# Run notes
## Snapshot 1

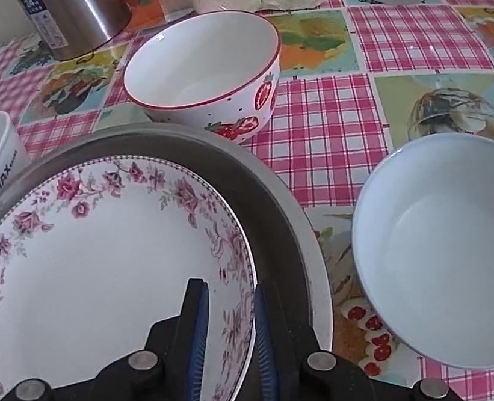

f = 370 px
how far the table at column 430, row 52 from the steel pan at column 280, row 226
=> That's roughly 9.4 inches.
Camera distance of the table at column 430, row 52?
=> About 11.0 inches from the camera.
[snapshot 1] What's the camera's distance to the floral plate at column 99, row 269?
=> Roughly 7.8 inches.
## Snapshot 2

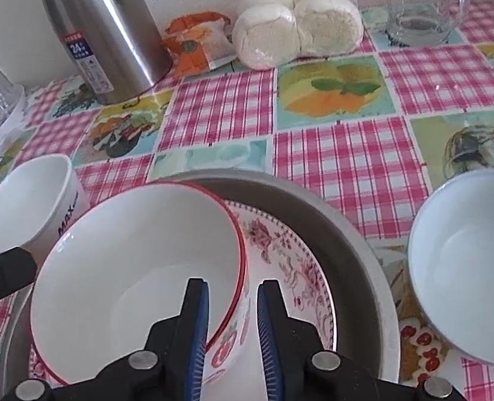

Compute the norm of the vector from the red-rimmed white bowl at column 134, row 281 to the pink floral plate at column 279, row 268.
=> Just about 3.4 inches.
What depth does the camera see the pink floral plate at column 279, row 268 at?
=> I'd estimate 8.1 inches.
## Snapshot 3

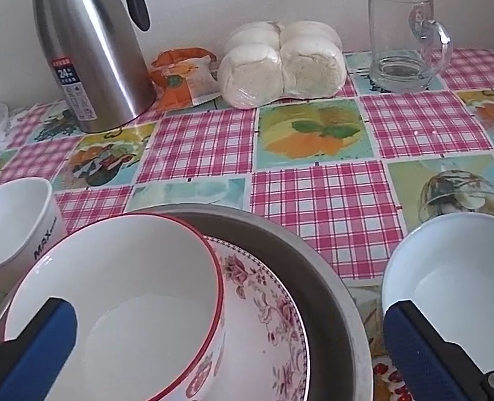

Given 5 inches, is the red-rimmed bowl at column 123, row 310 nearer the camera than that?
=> no
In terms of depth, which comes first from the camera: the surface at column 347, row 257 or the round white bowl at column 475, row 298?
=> The round white bowl at column 475, row 298 is closer.
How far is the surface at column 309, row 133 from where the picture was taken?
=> It's roughly 14.7 inches from the lens.
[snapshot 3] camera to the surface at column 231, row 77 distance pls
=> It's roughly 15.7 inches from the lens.
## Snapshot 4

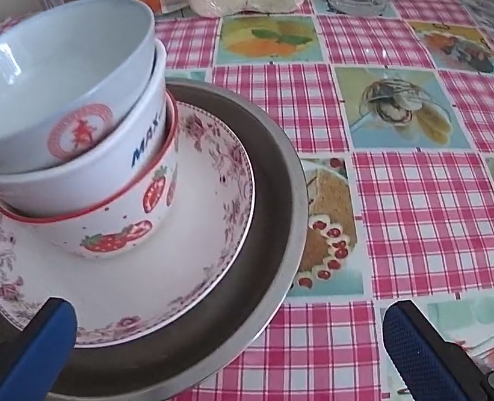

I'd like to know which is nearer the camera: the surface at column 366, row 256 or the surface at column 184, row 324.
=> The surface at column 184, row 324 sits closer.
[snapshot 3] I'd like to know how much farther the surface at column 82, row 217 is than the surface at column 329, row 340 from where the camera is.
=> 7.4 inches.
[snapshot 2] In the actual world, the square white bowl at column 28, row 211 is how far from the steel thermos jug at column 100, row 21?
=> roughly 9.5 inches
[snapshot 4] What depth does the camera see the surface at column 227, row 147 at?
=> Depth: 9.1 inches.
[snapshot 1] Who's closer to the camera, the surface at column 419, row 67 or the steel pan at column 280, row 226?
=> The steel pan at column 280, row 226, by the look of it.
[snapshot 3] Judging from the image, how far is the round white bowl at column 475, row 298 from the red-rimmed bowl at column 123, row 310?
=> Straight line: 8.7 inches.
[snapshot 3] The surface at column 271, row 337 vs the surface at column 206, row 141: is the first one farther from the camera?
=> no
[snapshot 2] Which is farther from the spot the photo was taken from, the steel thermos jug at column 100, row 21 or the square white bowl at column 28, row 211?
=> The steel thermos jug is more distant.
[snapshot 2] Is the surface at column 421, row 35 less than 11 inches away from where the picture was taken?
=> no
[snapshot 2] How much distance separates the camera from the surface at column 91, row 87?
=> About 18.2 inches from the camera.
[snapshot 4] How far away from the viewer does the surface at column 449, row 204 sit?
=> About 10.1 inches.
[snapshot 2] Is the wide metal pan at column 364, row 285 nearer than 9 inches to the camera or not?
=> yes
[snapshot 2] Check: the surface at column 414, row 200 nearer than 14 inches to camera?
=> yes
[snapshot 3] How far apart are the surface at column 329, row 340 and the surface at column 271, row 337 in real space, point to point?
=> Close to 1.4 inches.
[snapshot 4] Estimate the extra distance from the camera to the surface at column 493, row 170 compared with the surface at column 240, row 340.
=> Around 4.7 inches, I think.
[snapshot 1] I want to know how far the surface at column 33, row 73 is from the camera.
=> Close to 16.7 inches.
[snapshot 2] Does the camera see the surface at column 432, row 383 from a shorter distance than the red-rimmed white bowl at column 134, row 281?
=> yes
